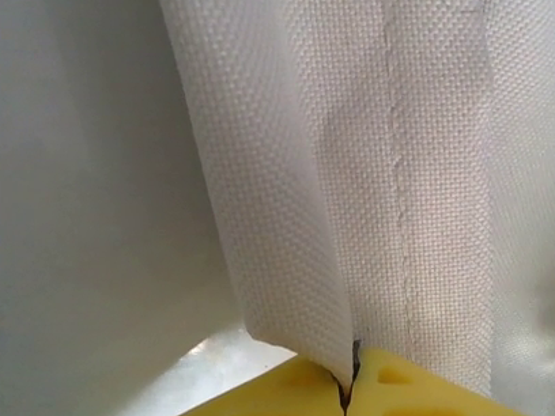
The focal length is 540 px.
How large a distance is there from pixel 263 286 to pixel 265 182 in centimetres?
1.5

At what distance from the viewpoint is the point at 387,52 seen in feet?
0.247

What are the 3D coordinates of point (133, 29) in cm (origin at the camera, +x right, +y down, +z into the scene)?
(-2.0, -2.5, 7.6)

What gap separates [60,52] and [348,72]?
39 millimetres

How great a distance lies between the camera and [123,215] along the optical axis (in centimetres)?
8.3

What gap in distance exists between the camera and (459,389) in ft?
0.242

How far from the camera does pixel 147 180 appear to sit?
84 millimetres

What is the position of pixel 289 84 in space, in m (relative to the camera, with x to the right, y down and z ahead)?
(0.002, -0.017, 0.073)

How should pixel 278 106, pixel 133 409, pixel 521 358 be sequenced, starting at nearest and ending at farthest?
pixel 278 106 < pixel 133 409 < pixel 521 358

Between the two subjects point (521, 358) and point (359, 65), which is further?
point (521, 358)

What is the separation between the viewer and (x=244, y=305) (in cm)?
7.7

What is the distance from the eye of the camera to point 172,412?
3.88 inches

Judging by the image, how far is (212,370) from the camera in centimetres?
10.1

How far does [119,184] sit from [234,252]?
2.1cm

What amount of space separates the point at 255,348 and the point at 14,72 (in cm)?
6.4

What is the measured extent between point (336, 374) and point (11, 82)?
0.192ft

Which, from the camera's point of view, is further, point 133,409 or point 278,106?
point 133,409

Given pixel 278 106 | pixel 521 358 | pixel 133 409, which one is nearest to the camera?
pixel 278 106

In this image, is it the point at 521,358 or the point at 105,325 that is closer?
the point at 105,325

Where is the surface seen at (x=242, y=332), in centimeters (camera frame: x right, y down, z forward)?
(-0.6, 2.3, 10.3)

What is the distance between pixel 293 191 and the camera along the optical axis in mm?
72

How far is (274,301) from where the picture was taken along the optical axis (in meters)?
0.075

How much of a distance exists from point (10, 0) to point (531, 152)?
95 mm
